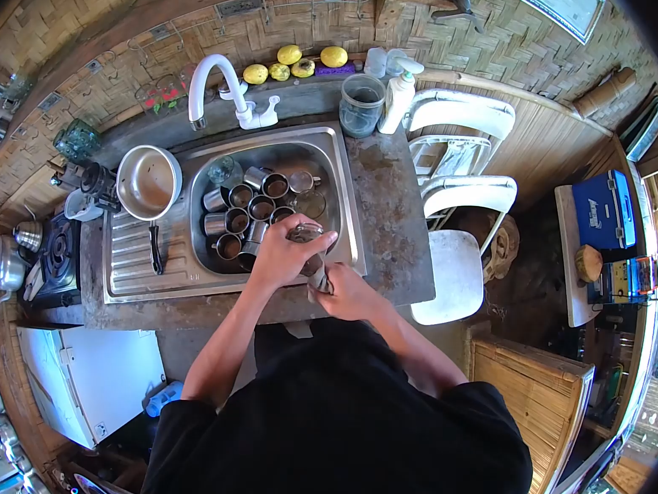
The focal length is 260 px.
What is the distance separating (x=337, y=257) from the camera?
1.890ft

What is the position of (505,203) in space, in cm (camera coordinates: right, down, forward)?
(62.6, -15.8, 76.0)

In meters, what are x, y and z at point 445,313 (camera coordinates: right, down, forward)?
(0.484, 0.264, 0.970)

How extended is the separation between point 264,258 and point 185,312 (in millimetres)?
352

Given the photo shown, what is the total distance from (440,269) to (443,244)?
0.11 meters

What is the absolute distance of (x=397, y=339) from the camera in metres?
0.37

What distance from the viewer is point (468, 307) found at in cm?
96.5

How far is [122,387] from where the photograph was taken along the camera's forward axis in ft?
2.82

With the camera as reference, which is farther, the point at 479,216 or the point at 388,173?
the point at 479,216

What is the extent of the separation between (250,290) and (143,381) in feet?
4.24

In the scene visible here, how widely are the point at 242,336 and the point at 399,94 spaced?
1.780 ft

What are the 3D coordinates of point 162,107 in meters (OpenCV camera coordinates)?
(-0.401, -0.354, 0.479)

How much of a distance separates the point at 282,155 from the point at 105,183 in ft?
1.62

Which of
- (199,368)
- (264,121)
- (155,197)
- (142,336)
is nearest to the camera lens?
(199,368)

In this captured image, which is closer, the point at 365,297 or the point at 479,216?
the point at 365,297

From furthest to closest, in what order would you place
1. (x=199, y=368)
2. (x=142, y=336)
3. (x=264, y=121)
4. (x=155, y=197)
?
1. (x=142, y=336)
2. (x=155, y=197)
3. (x=264, y=121)
4. (x=199, y=368)

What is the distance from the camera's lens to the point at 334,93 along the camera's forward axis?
1.824 feet

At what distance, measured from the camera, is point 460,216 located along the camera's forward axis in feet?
4.40

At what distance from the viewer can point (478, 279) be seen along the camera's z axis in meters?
0.99

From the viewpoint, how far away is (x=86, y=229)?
0.56m

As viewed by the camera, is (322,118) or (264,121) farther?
(322,118)

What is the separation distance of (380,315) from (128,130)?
0.75 meters

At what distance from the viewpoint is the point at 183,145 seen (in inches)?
24.17
